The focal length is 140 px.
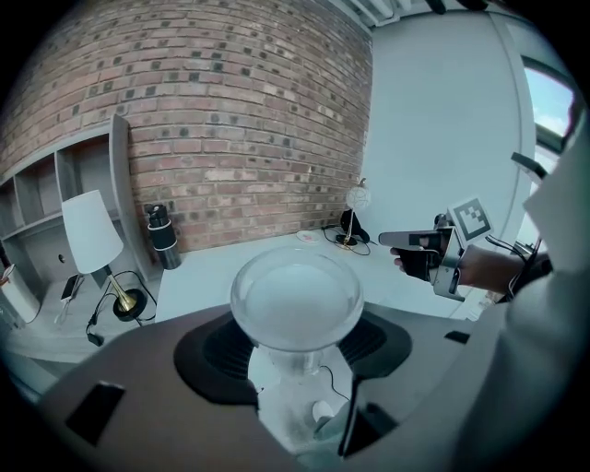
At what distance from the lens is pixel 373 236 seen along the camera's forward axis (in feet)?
3.308

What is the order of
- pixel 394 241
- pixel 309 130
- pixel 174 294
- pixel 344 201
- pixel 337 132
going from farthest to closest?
1. pixel 344 201
2. pixel 337 132
3. pixel 309 130
4. pixel 174 294
5. pixel 394 241

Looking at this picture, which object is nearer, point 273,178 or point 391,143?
point 273,178

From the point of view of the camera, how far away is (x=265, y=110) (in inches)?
19.29

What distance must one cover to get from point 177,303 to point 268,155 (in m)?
0.693

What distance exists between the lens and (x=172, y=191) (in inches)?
17.19

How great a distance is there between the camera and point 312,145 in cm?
69.2

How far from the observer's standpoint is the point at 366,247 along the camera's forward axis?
84.6cm

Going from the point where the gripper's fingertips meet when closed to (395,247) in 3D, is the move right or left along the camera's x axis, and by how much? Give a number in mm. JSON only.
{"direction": "right", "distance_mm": 176}

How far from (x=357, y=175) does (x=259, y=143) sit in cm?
80.7

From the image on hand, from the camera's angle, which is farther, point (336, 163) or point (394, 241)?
point (336, 163)

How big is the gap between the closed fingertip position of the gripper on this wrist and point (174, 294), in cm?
50.2

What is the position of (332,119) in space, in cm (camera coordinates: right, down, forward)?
(22.3, -69.2, 68.0)

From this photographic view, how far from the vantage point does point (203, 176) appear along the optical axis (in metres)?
0.484

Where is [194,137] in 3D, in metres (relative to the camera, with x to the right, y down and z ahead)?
(-0.383, -0.371, 0.400)

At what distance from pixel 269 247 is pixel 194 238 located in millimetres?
369

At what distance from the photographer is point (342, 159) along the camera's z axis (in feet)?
2.805

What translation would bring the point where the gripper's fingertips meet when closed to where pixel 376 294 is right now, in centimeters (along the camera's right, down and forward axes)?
(32.1, 19.0, 38.0)

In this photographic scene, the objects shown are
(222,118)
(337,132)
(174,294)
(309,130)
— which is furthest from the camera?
(337,132)

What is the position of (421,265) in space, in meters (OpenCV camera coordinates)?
(0.236, 0.057, 0.203)

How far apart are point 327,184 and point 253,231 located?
1.847 feet

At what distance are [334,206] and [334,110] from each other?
2.111ft

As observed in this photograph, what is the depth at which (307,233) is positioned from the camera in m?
0.900

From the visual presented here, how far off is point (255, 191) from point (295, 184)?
0.753ft

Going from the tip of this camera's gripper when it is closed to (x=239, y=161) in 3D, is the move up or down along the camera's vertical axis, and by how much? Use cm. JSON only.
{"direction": "up", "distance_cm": 36.9}

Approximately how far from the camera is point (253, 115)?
18.74 inches

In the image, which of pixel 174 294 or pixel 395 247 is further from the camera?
pixel 174 294
